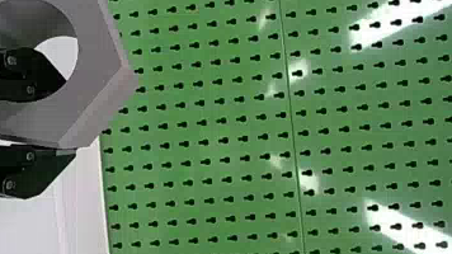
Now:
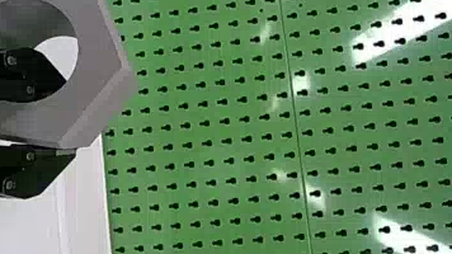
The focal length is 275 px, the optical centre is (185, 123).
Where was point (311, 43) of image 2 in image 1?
[307, 24]
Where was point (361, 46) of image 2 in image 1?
[357, 27]
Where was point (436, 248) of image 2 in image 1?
[420, 225]
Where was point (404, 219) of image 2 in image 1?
[392, 197]
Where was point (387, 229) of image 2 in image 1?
[376, 207]
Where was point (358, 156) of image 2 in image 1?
[350, 137]
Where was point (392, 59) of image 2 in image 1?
[388, 40]
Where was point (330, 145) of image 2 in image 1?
[323, 125]
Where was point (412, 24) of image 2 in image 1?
[408, 5]
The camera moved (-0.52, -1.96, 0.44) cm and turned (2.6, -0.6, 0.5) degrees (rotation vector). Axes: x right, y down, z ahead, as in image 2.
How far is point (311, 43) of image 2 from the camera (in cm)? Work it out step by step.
Match in image 1: (307, 24)
Lens distortion: small
With the camera's turn undone = (307, 24) rotated by (-2.6, 0.6, -0.5) degrees = (308, 36)
Shift in y = 36 - 43 = -7 px, too small to triangulate
Depth ≈ 68.4 cm
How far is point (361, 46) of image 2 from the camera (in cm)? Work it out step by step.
Match in image 1: (357, 27)
Lens distortion: small
With the camera's turn undone = (357, 27) rotated by (-2.6, 0.6, -0.5) degrees = (358, 39)
Shift in y = 39 - 46 = -7 px, too small to triangulate
Depth ≈ 68.0 cm
